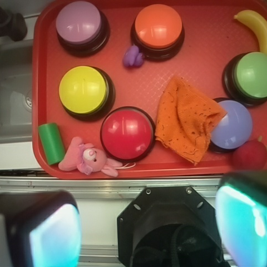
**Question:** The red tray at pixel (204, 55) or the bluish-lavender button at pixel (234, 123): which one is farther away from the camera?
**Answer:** red tray

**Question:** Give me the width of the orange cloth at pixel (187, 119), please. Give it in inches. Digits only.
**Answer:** 3.6

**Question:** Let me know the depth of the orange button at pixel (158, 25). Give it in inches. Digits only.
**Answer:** 10.4

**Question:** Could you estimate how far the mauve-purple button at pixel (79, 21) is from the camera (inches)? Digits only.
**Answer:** 10.5

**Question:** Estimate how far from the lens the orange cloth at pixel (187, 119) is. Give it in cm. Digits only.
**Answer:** 26.1

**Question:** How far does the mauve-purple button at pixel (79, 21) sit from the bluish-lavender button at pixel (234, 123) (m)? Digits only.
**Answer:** 0.274

